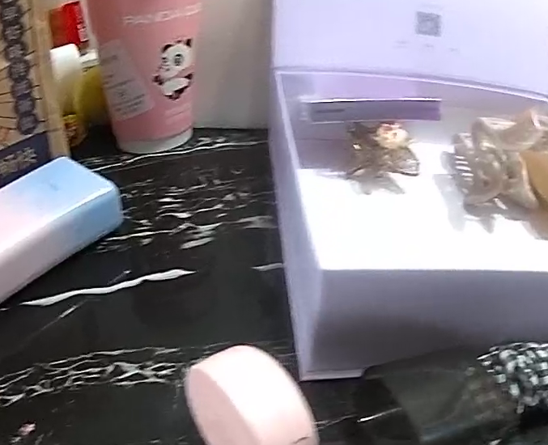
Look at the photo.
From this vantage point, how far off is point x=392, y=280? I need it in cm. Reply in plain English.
About 17.4 cm.
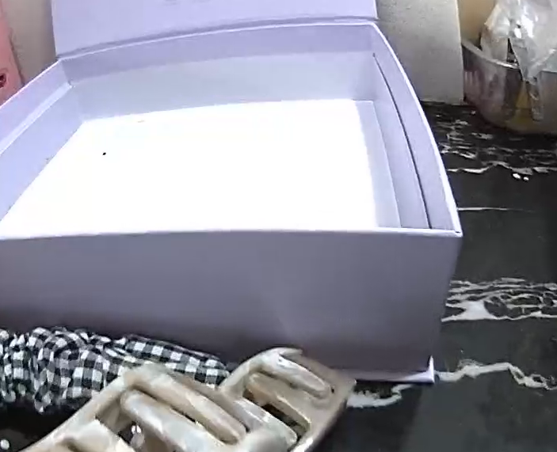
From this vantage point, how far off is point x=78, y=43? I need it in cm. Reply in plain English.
About 31.8 cm.
